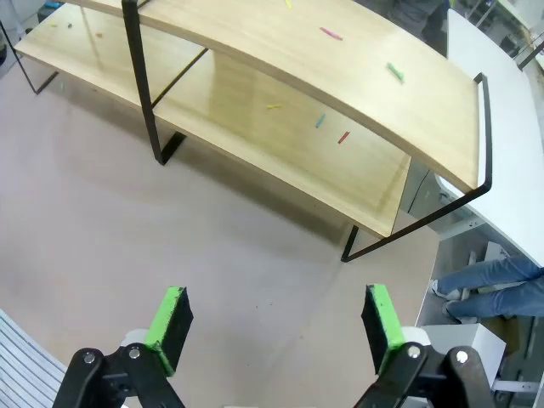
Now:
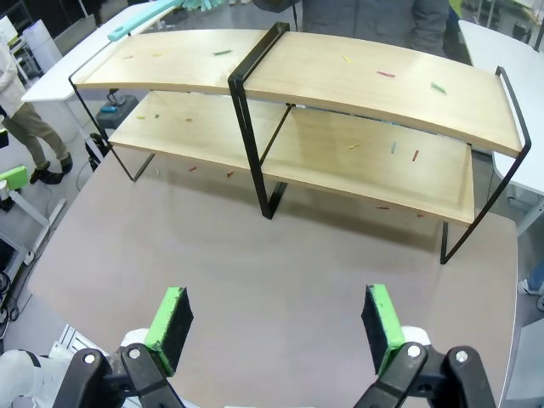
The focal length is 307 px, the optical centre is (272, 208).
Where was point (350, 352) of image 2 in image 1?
[218, 336]
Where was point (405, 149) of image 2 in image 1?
[333, 126]
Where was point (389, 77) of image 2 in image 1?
[334, 39]
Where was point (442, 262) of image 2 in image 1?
[343, 259]
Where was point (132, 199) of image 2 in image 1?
[30, 114]
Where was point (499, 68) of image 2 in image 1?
[481, 75]
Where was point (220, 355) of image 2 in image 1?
[83, 311]
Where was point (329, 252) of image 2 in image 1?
[218, 219]
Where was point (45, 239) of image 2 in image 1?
out of view
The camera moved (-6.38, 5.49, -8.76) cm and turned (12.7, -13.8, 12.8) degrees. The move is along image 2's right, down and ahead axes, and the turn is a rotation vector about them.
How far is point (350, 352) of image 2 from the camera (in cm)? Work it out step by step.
Same point in image 1: (218, 336)
Lens distortion: too large to triangulate
Estimated depth ≈ 51.0 cm
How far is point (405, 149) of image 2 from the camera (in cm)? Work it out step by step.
Same point in image 1: (333, 126)
Lens distortion: too large to triangulate
Estimated depth ≈ 54.4 cm
